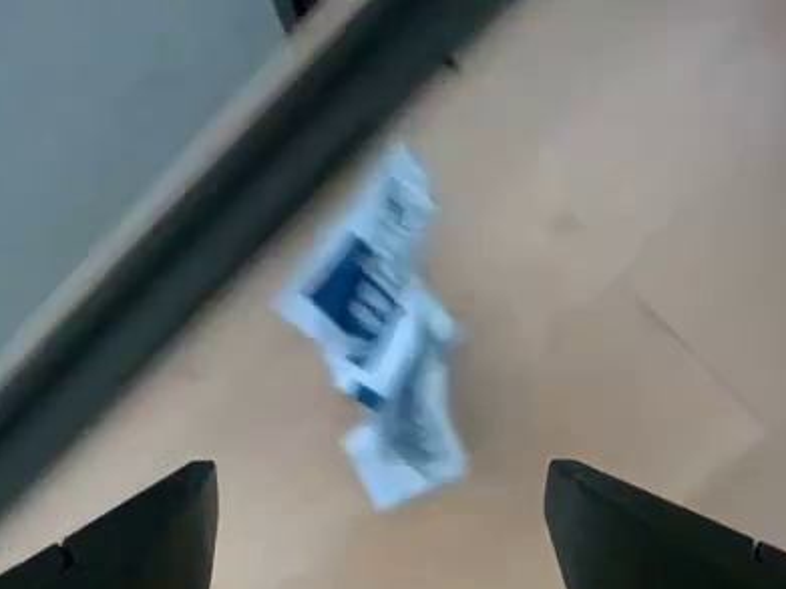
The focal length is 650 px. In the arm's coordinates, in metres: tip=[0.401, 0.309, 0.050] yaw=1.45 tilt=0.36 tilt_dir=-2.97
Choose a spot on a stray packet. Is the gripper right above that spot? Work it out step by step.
Stray packet: at (384, 332)
Where the gripper would land: (382, 451)
Gap right in the image ≈ 0.001 m
Gap up in the image ≈ 0.027 m
Image right, in the arm's axes = (cos(yaw), sin(yaw)) = (cos(1.45), sin(1.45)) = (0.121, 0.993)
Image up, in the arm's axes = (-sin(yaw), cos(yaw)) = (-0.993, 0.121)
Move = gap right × image right + gap up × image up = 0.001 × (0.121, 0.993) + 0.027 × (-0.993, 0.121) = (-0.027, 0.004) m
New position = tip + move = (0.401, 0.309) + (-0.027, 0.004) = (0.374, 0.313) m
Length of the move = √((-0.027)² + 0.004²) = 0.027 m
Lined up (within 0.02 m)? 0.027 ≥ 0.02, so no
